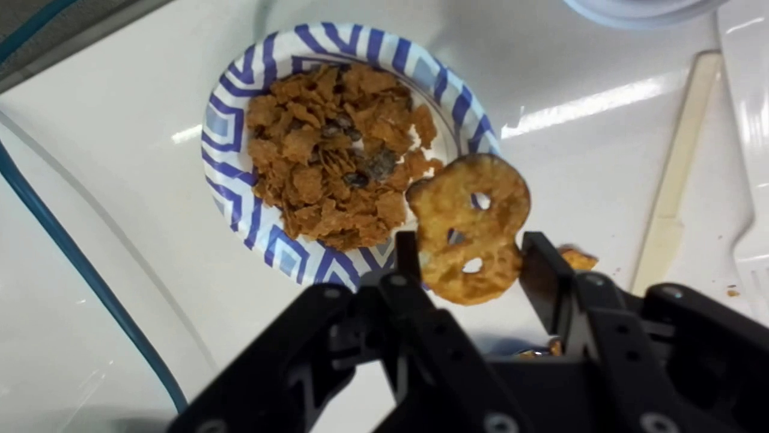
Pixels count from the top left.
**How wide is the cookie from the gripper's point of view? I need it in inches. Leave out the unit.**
1.6

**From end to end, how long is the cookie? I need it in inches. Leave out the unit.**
2.2

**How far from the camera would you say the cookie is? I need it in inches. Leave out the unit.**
6.2

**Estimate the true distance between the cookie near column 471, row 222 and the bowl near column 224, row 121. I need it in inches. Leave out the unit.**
5.1

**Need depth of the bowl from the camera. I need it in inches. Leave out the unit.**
8.3

